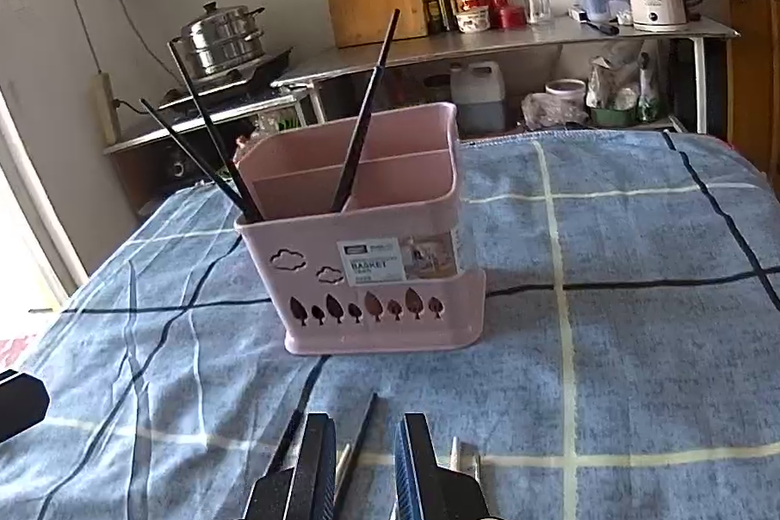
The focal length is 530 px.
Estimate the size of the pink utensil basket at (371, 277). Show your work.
True size: about 17.2 cm
Edge pixels: (337, 120), (378, 351)
Size in pixels = sqrt((378 - 337)^2 + (351 - 120)^2) = 235 px
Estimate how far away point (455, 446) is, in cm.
28.2
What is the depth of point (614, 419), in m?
0.263
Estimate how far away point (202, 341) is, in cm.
43.2
